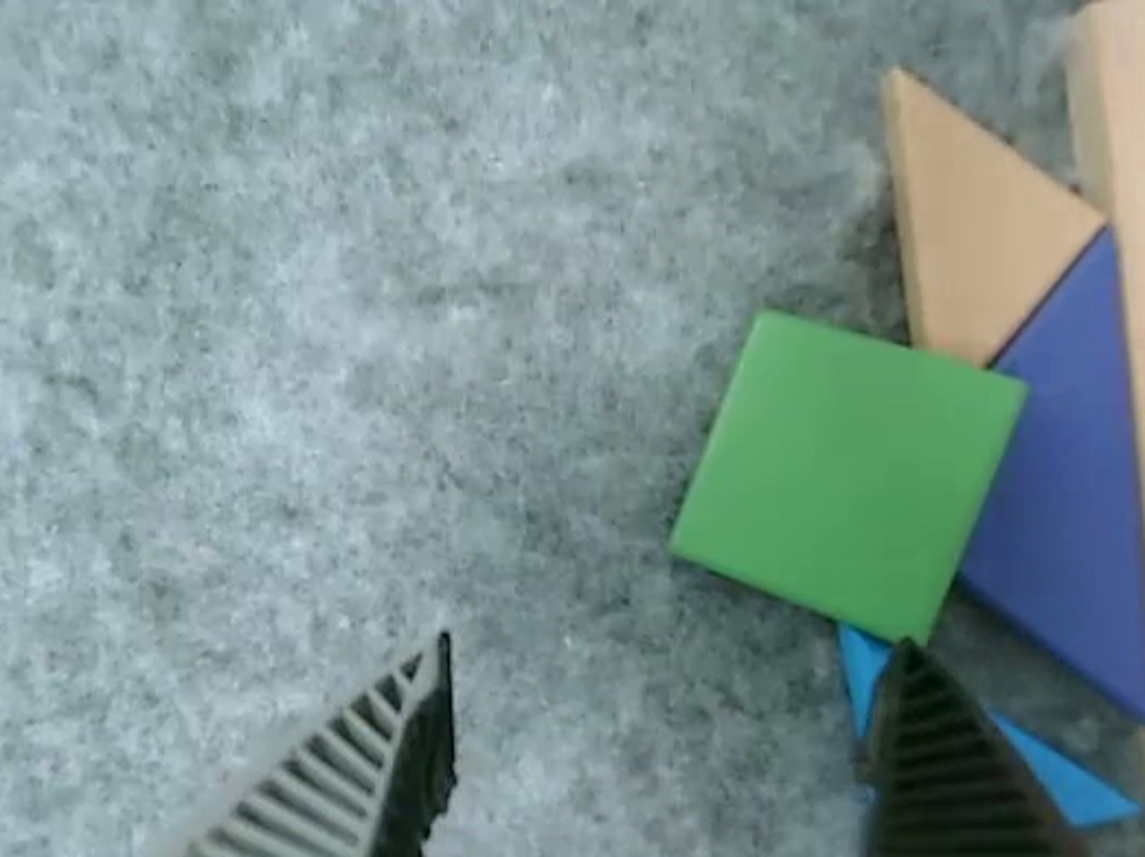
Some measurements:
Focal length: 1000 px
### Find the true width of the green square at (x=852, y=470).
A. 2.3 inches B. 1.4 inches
B. 1.4 inches

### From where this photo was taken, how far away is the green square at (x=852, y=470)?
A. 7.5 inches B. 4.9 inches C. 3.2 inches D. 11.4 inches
B. 4.9 inches

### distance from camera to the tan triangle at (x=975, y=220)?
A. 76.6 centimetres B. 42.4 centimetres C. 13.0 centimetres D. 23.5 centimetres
C. 13.0 centimetres

